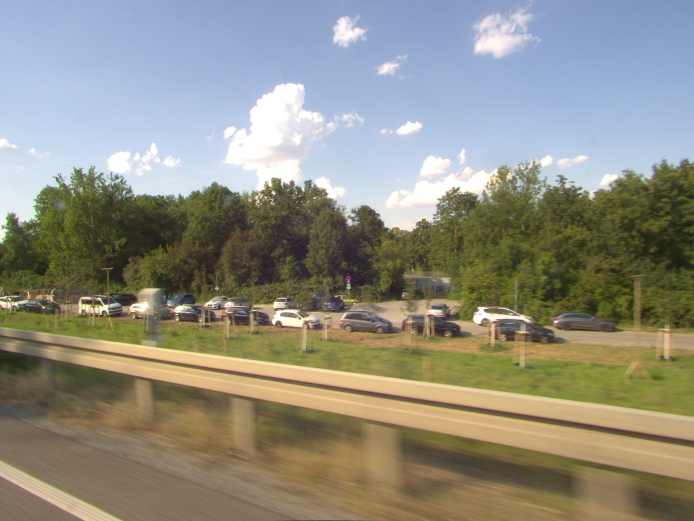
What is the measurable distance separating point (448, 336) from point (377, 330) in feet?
18.6

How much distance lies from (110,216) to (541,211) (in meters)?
63.9

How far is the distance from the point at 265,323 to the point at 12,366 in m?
33.3

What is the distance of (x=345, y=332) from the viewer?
35.7 metres

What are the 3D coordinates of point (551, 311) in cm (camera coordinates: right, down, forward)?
(1784, 435, 3831)

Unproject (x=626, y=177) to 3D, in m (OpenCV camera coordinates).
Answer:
(25.99, -7.40, 41.34)

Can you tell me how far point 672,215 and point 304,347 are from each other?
39.6 m

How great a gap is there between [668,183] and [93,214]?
73.9 m

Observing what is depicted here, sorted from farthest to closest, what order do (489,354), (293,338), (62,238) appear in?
(62,238) > (293,338) > (489,354)

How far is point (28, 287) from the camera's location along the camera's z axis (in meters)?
66.5

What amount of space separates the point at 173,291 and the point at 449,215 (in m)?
41.1

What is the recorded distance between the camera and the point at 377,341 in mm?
32378

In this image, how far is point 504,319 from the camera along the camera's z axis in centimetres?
3328

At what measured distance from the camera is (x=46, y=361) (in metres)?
5.17

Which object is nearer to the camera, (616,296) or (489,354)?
(489,354)

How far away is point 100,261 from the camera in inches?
2573

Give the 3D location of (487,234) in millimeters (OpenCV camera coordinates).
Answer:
(15733, -2815, 48957)

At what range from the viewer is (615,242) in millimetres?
38801

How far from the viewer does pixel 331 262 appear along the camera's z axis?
60.0 meters

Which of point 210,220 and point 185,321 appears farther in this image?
point 210,220

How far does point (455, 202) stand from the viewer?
63228 millimetres

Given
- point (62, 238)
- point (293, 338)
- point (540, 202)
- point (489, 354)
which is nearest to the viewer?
point (489, 354)

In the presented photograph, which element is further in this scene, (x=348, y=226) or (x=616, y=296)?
(x=348, y=226)
